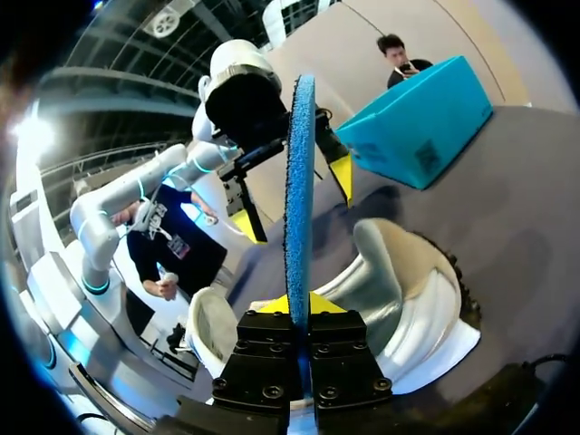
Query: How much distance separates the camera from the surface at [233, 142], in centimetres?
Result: About 19.0 centimetres.
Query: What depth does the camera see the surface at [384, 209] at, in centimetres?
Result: Estimated at 31.1 centimetres.
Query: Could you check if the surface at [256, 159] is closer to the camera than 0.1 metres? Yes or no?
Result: No.
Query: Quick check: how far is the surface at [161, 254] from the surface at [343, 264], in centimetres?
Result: I'd say 90.5 centimetres.
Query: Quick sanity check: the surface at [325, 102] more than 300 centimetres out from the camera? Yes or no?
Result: No.
